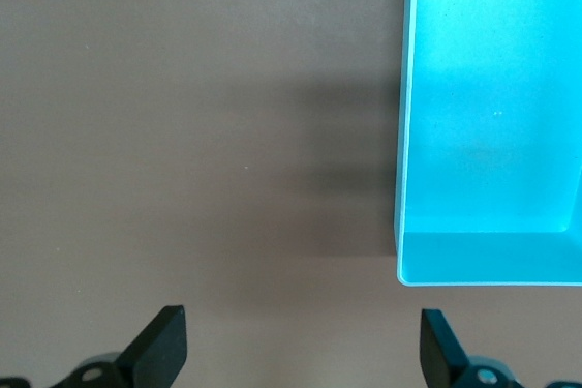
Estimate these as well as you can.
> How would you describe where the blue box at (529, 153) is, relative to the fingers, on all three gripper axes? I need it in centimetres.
24.6 centimetres right; 4.7 centimetres up; 31.3 centimetres forward
